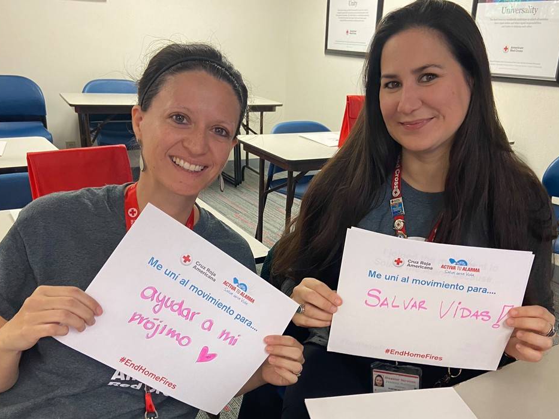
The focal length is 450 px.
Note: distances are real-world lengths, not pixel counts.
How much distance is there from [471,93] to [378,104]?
0.87ft

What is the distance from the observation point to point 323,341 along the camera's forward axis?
1.25 m

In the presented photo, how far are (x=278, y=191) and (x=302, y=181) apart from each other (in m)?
0.65

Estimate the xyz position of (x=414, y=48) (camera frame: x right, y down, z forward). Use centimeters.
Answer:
(35, -42, 116)

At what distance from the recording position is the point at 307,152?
2980 mm

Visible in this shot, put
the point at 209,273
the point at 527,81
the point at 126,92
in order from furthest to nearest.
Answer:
1. the point at 126,92
2. the point at 527,81
3. the point at 209,273

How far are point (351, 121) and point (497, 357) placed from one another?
2073 millimetres

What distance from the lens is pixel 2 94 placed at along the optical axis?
13.7 ft

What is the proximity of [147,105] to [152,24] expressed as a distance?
446 cm

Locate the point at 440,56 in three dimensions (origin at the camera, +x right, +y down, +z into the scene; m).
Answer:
(0.42, -0.40, 1.15)

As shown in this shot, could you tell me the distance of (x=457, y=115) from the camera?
118 centimetres

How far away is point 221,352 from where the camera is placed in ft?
2.85

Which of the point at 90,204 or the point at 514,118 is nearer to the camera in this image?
the point at 90,204

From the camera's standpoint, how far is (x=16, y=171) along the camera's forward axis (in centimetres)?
232

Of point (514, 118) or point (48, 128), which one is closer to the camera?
point (514, 118)

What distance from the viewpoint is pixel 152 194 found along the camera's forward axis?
1.08m

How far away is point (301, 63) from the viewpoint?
558cm

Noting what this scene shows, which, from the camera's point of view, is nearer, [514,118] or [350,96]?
[350,96]

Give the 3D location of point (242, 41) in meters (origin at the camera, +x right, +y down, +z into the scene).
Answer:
(-0.44, -2.05, 5.51)

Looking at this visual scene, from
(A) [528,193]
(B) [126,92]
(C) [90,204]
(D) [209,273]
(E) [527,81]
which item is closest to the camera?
(D) [209,273]

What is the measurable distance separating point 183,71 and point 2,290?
583 millimetres

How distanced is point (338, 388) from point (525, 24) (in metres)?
3.20

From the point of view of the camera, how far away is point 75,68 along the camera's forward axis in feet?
15.7
